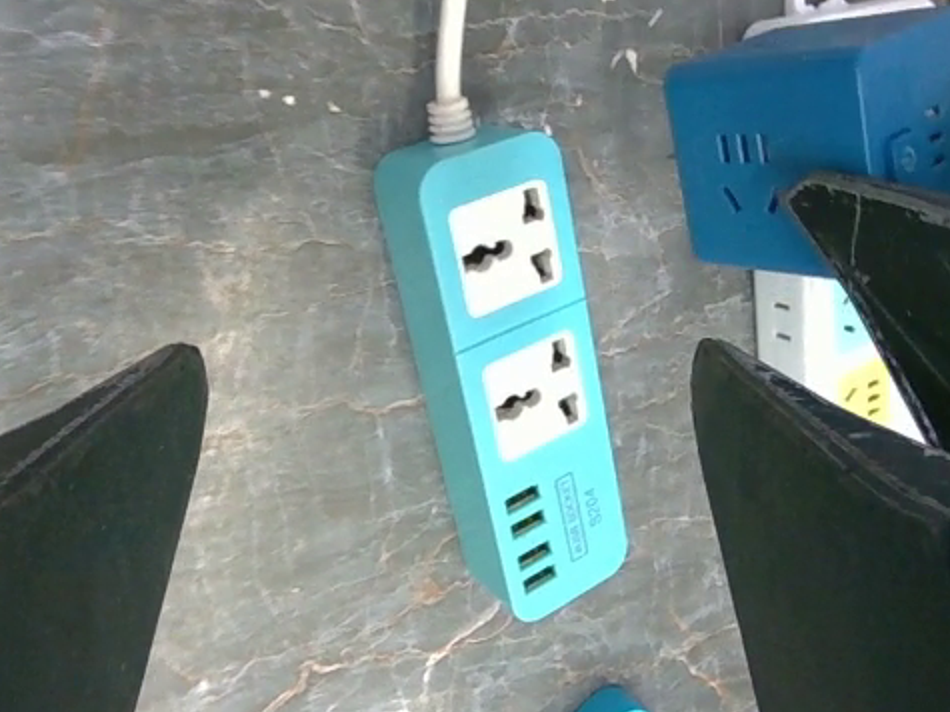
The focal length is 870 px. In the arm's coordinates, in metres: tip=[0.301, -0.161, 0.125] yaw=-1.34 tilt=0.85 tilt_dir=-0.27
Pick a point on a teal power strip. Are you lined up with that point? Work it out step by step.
Teal power strip: at (475, 203)
Going straight down, the gripper lands at: (254, 267)
Gap right in the image ≈ 0.055 m
Gap up in the image ≈ 0.019 m
Image right, in the arm's axes = (cos(yaw), sin(yaw)) = (cos(-1.34), sin(-1.34)) = (0.229, -0.973)
Image up, in the arm's axes = (-sin(yaw), cos(yaw)) = (0.973, 0.229)
Move = gap right · image right + gap up · image up = 0.055 · (0.229, -0.973) + 0.019 · (0.973, 0.229) = (0.031, -0.049) m
New position = tip + move = (0.301, -0.161) + (0.031, -0.049) = (0.332, -0.210) m
Length of the move = √(0.031² + (-0.049)²) = 0.058 m
Lined up (within 0.02 m)? 0.058 ≥ 0.02, so no
